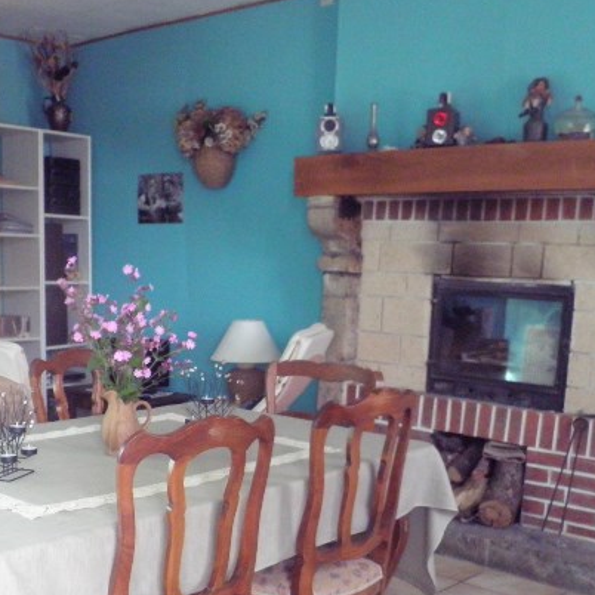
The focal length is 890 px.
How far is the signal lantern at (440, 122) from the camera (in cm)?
388.0
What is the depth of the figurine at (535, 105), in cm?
363.8
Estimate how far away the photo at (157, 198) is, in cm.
545.3
